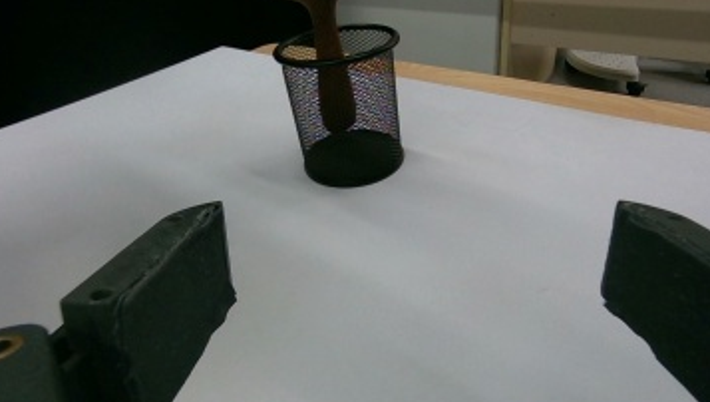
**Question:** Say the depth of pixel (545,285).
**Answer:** 9.1 in

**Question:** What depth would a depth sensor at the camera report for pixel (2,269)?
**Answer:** 12.0 in

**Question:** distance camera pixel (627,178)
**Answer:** 11.6 in

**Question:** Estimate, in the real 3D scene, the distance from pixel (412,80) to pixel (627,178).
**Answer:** 10.3 in

